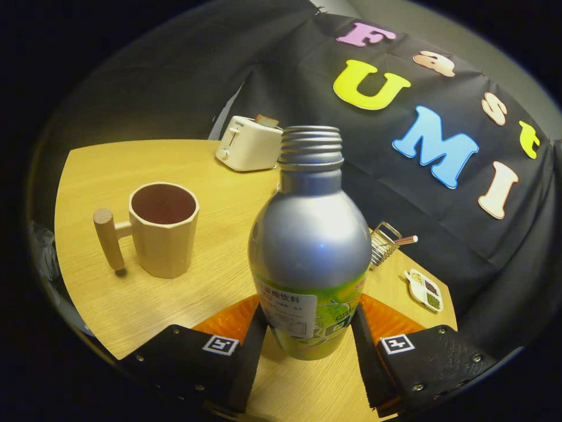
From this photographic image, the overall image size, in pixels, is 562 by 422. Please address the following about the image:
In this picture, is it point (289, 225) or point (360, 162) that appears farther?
point (360, 162)

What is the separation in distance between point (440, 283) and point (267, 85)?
50.26 inches

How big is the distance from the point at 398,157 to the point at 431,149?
146 mm

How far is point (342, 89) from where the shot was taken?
2.115 ft

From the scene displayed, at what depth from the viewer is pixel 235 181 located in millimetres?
526

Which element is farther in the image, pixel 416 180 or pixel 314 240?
pixel 416 180

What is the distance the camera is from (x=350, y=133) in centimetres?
67.8

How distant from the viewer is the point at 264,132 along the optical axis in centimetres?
52.5

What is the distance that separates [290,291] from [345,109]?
2.717 ft

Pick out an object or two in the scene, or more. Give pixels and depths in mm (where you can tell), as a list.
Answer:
- small wire holder (383, 244)
- white toaster (247, 143): 507 mm
- silver metal bottle (309, 234): 74 mm
- orange coaster (225, 320): 97 mm
- beige faceted cup (164, 234): 168 mm
- round wooden table (107, 175)

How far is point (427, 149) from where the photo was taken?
52.9cm

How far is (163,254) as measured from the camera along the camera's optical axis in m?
0.184

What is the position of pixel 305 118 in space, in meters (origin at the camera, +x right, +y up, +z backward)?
(0.094, 0.476, -0.759)

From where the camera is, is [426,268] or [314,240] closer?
[314,240]

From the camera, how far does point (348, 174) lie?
716mm

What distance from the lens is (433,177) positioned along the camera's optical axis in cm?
53.4

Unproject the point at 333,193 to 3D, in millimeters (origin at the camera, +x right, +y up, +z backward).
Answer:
(23, 9, -82)

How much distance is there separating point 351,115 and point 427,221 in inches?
22.61
